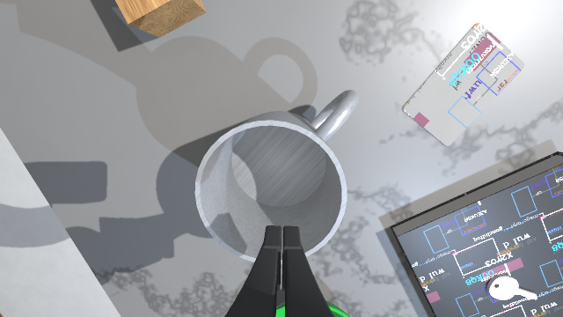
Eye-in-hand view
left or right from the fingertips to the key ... right
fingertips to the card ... right by 149 millimetres; up by 86 millimetres; forward by 109 millimetres
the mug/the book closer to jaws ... the mug
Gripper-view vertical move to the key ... down
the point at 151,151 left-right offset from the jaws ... left by 122 millimetres
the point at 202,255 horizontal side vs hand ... left
